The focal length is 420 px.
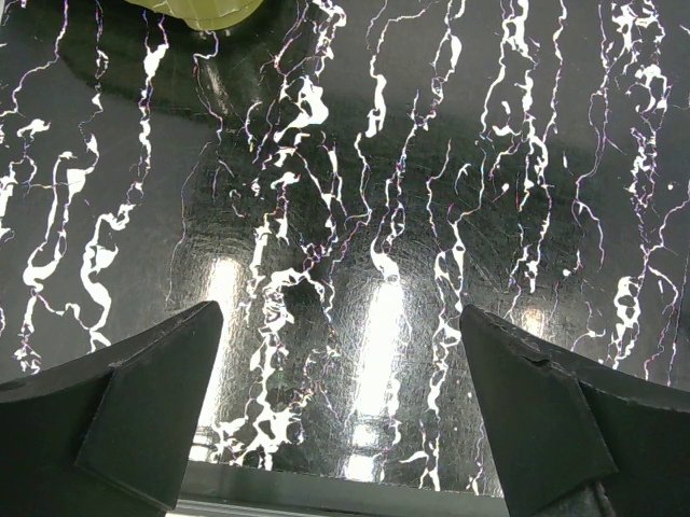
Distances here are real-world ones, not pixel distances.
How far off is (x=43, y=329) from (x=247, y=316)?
15.0 cm

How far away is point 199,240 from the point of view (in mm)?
323

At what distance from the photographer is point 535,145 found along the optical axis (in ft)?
1.167

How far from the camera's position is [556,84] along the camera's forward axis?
0.359 meters

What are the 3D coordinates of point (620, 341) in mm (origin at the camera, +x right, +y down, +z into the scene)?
(238, 69, 362)

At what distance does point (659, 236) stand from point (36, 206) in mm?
512

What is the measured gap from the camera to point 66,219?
31.2 centimetres

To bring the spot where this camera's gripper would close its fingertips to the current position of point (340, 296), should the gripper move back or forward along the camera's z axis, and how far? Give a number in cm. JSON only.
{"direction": "forward", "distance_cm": 18.6}

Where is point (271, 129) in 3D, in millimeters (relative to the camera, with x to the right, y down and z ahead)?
(-60, -105, 331)

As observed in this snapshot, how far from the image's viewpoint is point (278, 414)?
32.8 centimetres

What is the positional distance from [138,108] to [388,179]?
0.201 meters

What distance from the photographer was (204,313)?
13.4 centimetres

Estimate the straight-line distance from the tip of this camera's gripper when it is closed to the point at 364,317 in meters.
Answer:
0.190

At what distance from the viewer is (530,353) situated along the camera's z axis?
0.326ft

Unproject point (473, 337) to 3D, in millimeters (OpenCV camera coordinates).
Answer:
(43, 25, 141)

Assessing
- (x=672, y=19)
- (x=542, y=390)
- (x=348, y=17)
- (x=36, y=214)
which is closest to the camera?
(x=542, y=390)

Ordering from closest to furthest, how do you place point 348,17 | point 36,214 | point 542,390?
point 542,390
point 36,214
point 348,17

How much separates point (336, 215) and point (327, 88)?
0.103m

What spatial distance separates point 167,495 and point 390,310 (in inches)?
9.72

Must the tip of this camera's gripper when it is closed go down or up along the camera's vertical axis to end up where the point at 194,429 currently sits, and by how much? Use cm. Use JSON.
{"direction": "down", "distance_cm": 3.1}

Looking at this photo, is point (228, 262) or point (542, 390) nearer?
point (542, 390)

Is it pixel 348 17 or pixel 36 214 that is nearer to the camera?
pixel 36 214

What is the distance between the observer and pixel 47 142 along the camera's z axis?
31.2 cm

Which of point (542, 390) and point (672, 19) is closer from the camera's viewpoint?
point (542, 390)

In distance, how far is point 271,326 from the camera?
0.329 m

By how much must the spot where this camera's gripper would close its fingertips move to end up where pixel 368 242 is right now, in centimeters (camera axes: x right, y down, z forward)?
(1.9, -3.5, 18.9)

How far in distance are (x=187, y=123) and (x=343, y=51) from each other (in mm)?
137
